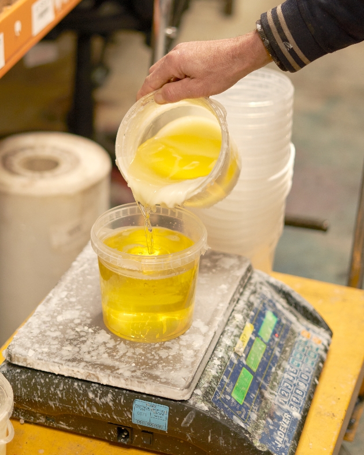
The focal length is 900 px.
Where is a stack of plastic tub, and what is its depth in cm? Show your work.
Location: (258, 169)
Edge pixels: (246, 256), (267, 70)
Span in the image = sqrt((267 - 246)**2 + (256 - 70)**2) = 187 px
Physical span ~ 25.9 cm
Depth = focal length * physical span / span in the image = 900 * 25.9 / 187 = 124.7 cm
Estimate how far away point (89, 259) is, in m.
1.185
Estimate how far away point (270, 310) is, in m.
1.160
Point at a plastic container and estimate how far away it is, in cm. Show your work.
Location: (148, 276)
Edge pixels: (148, 342), (157, 207)
Span in the image = sqrt((157 - 148)**2 + (342 - 207)**2) = 135 px
Physical span ~ 15.3 cm
Depth = focal length * physical span / span in the image = 900 * 15.3 / 135 = 102.0 cm
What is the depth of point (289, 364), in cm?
111.3
